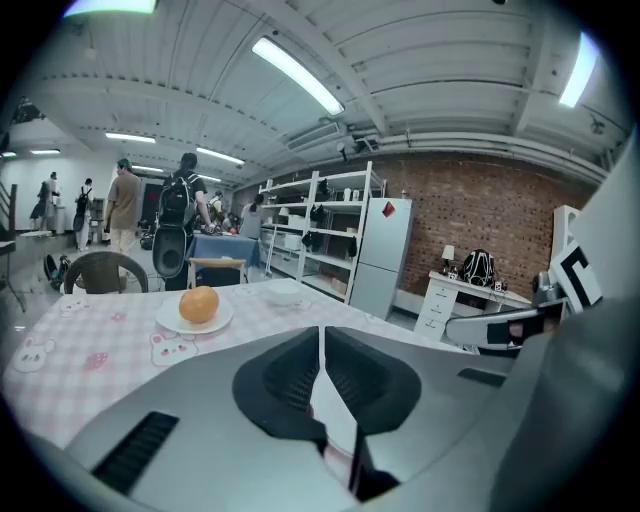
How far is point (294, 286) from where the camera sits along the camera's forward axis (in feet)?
1.31

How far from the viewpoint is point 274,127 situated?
2.41m

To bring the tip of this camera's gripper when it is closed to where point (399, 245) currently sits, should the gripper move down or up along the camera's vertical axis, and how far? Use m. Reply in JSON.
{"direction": "up", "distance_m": 0.151}

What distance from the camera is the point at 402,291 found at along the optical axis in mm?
2133

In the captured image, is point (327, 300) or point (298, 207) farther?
point (298, 207)

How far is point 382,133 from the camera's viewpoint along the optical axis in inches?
75.50

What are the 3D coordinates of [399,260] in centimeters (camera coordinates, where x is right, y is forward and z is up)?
(93.2, 163.3, -7.7)

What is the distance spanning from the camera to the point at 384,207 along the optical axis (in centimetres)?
173.4

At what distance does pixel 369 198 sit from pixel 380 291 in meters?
1.24

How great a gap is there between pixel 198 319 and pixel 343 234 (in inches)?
77.84

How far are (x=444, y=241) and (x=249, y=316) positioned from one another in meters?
2.46

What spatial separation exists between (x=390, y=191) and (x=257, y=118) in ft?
9.02

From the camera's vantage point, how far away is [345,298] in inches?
80.19

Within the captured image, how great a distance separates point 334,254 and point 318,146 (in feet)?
6.87

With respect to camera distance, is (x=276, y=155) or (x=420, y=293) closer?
(x=420, y=293)

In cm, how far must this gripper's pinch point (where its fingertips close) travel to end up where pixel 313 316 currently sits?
26.3

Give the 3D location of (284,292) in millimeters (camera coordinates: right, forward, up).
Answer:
(-84, 355, -94)

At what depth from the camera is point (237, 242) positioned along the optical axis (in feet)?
4.35

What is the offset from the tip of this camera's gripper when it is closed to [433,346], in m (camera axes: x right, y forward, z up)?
(0.249, 0.150, -0.155)

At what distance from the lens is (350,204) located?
2012 millimetres

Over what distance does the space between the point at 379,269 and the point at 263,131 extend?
10.517ft

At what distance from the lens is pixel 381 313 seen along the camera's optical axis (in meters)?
1.75

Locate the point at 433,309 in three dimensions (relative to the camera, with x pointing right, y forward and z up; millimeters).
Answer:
(1317, 1442, -642)

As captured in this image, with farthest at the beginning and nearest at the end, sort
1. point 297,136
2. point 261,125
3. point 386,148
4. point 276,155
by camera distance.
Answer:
point 276,155
point 297,136
point 261,125
point 386,148

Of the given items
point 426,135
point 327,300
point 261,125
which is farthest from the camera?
point 261,125

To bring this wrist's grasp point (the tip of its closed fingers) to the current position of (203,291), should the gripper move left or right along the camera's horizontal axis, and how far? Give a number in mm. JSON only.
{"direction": "left", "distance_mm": 227}

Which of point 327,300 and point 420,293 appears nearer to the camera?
point 327,300
